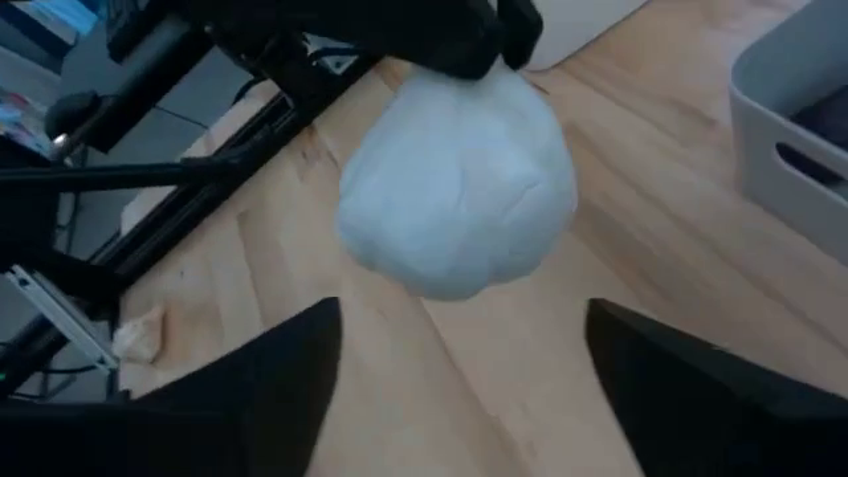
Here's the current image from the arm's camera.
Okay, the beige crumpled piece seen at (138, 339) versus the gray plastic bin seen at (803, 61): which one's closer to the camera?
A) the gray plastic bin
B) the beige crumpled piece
A
